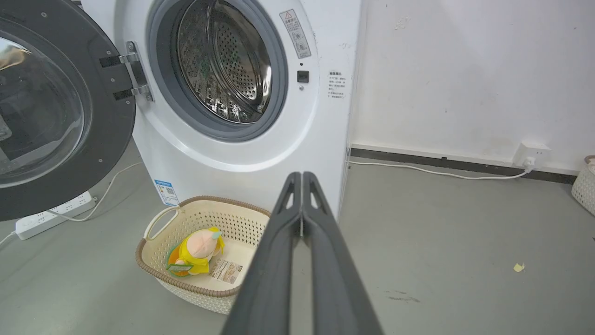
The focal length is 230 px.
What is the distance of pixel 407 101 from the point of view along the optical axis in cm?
90.2

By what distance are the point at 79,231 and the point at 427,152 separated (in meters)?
1.370

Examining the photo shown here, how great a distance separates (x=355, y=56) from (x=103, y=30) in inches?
22.00

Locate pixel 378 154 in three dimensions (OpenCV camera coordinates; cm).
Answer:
(38.2, -5.0, 105.9)

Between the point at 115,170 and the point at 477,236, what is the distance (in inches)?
58.85

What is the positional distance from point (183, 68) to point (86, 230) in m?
0.668

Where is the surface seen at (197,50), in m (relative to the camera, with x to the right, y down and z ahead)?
(-0.277, -0.322, 0.637)

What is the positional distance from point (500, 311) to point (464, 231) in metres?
0.253

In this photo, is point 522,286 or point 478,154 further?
point 478,154

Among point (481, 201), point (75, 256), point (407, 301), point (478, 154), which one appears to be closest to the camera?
point (407, 301)

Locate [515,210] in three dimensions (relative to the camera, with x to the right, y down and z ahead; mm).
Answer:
(772, 159, 772)

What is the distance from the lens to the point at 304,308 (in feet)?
1.760

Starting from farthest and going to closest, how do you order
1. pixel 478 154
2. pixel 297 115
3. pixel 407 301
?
1. pixel 478 154
2. pixel 407 301
3. pixel 297 115

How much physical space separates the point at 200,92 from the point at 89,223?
64.1cm

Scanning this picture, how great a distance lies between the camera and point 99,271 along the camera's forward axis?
632 millimetres

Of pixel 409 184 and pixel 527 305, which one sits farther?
pixel 409 184

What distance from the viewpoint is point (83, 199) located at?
0.844m

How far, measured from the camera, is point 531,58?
27.85 inches

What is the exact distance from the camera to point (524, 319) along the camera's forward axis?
1.611 feet

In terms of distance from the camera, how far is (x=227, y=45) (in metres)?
0.754

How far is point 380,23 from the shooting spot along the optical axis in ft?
2.585

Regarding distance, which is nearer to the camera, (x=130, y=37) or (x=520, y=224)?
(x=130, y=37)

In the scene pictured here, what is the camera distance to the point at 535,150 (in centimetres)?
81.7
